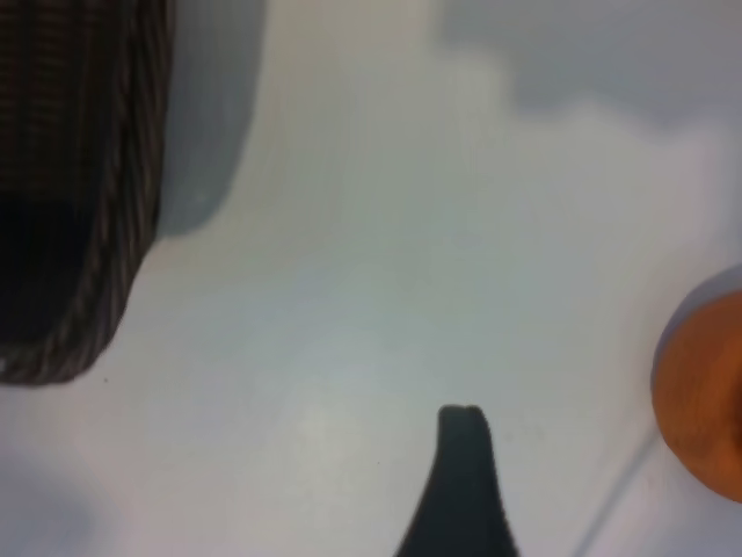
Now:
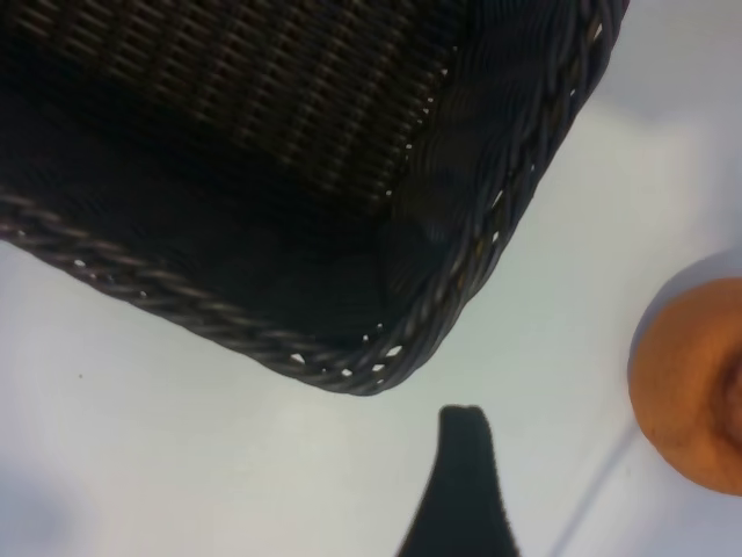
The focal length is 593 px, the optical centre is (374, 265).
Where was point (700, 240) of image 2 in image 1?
[726, 249]
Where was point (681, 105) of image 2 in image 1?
[708, 112]
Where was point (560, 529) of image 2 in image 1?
[579, 538]
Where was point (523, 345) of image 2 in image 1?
[544, 351]
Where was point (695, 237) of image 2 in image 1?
[720, 246]
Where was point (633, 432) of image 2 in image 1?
[655, 441]
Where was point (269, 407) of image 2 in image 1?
[289, 408]
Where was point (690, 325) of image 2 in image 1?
[715, 335]
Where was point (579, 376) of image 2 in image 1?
[600, 384]
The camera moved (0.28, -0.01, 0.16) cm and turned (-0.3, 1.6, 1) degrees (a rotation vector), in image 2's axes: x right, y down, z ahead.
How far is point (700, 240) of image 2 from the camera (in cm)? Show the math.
Same point in image 1: (726, 249)
Lens distortion: small
Corrected for the turn = (726, 249) rotated by (0.3, -1.6, -1) degrees = (704, 240)
Shift in x = 704 − 700 = 4 px, too small to triangulate
Depth ≈ 32.0 cm
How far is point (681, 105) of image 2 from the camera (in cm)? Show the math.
Same point in image 1: (708, 112)
Lens distortion: small
Corrected for the turn = (708, 112) rotated by (0.3, -1.6, -1) degrees = (684, 105)
Shift in x = 684 − 681 = 3 px, too small to triangulate
Depth ≈ 31.8 cm
